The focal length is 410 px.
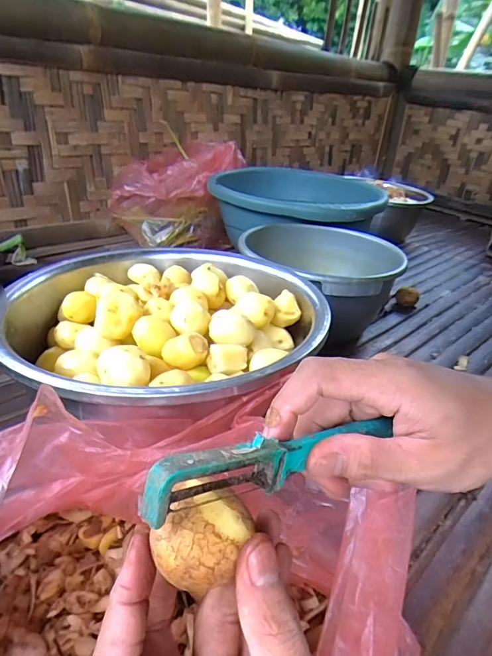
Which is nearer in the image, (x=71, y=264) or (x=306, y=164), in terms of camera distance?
(x=71, y=264)

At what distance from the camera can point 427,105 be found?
1.426 meters

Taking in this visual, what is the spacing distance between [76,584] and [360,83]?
1.488m

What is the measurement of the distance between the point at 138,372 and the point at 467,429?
21.9 centimetres

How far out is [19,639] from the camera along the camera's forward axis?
0.239m

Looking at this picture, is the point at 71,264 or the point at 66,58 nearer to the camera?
the point at 71,264

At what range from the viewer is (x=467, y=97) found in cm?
138.7

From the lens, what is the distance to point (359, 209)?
69.6 centimetres

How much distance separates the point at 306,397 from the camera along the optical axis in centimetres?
19.0

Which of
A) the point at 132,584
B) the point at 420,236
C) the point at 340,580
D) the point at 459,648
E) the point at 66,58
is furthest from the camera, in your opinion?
the point at 420,236

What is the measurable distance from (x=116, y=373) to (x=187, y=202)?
0.633 metres

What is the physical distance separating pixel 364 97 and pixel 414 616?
1.466 meters

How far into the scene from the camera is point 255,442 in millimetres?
176

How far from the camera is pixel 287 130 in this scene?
1174 millimetres

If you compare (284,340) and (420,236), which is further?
(420,236)

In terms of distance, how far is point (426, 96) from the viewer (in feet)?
4.667

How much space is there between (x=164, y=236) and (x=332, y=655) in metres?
0.728

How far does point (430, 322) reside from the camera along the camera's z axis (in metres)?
0.690

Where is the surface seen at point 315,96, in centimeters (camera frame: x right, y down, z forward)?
(20.3, -67.1, 120.1)

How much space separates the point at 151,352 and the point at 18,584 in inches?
7.36

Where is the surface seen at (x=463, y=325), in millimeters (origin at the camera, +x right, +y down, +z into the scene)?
(364, -5, 695)

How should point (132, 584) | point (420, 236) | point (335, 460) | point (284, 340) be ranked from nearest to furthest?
point (132, 584) < point (335, 460) < point (284, 340) < point (420, 236)

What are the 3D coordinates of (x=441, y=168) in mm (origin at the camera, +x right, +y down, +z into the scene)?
(678, -552, 1435)
